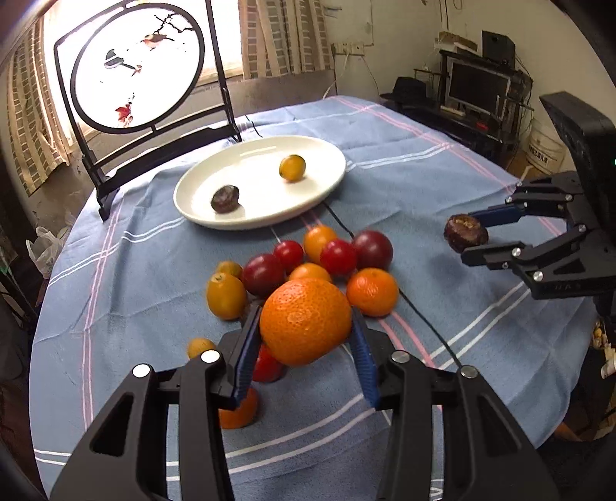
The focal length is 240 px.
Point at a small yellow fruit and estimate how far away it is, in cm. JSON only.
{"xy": [292, 169], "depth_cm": 31.2}
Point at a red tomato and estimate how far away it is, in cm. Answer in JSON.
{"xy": [268, 369], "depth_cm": 14.9}
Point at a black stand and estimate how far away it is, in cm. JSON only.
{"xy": [106, 185], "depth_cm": 38.2}
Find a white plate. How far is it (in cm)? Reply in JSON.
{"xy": [249, 166], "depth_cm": 38.4}
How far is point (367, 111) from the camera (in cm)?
56.6
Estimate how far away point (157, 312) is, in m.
0.207
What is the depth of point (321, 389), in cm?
15.2
